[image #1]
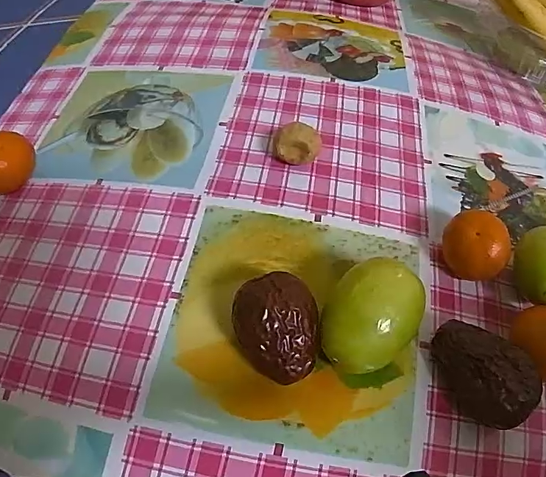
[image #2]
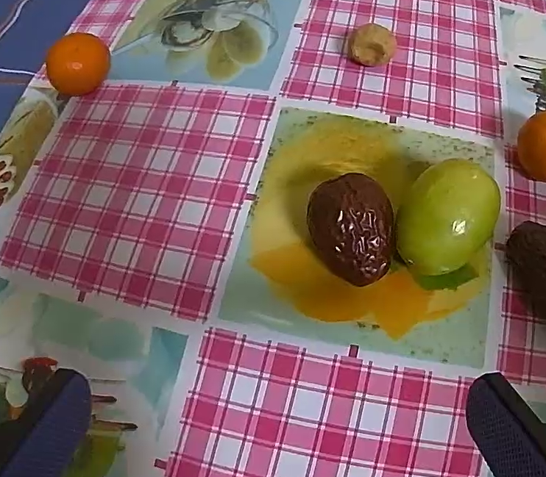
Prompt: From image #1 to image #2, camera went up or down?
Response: Down.

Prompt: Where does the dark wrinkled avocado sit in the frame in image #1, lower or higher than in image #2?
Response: Lower.

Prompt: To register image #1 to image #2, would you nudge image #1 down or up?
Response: Up.

